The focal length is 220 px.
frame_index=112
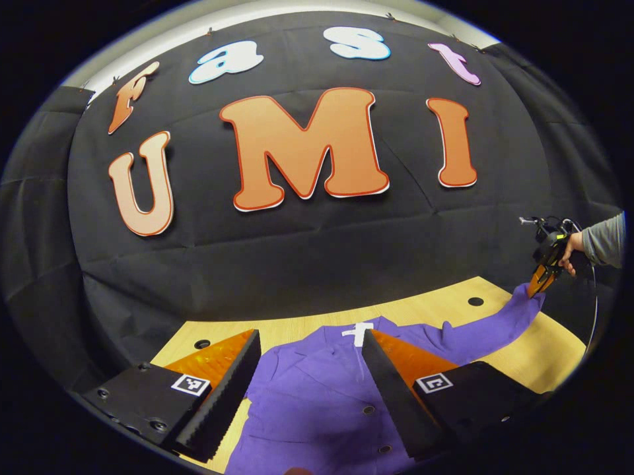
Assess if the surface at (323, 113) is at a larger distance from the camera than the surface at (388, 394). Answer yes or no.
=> yes
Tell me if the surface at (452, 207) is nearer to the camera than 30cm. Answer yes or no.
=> no
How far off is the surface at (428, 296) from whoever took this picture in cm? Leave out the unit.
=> 65
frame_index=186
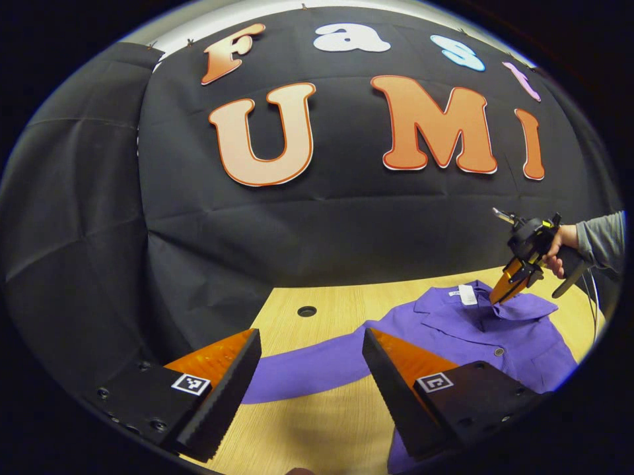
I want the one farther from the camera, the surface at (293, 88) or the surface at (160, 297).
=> surface at (160, 297)
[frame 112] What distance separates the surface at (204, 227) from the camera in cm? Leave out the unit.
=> 52
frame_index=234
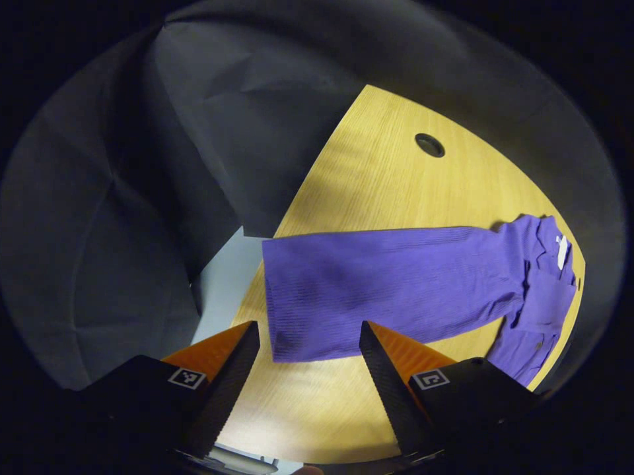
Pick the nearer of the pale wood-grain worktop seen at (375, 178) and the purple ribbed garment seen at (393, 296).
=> purple ribbed garment
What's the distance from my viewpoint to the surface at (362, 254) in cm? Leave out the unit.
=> 21
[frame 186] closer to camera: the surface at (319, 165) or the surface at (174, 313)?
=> surface at (319, 165)
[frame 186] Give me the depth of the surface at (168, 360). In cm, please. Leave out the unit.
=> 52
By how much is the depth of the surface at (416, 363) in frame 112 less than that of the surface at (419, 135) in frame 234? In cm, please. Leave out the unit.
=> 21
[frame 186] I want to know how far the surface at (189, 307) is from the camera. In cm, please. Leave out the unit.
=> 65
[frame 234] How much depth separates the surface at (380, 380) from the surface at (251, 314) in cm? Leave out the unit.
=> 9
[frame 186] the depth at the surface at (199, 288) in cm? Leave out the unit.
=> 68
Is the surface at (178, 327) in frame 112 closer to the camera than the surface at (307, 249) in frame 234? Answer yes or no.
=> no
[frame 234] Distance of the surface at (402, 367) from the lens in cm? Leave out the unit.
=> 8
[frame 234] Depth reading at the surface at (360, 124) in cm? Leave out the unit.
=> 28
